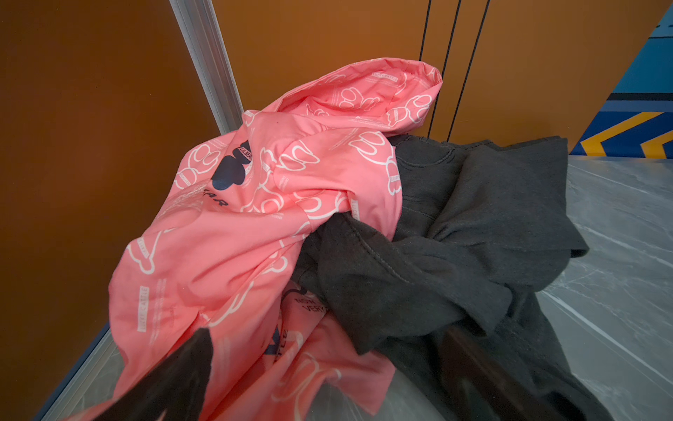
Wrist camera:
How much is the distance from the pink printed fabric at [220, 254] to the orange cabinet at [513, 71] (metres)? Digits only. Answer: 0.45
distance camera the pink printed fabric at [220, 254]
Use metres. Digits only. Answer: 0.16
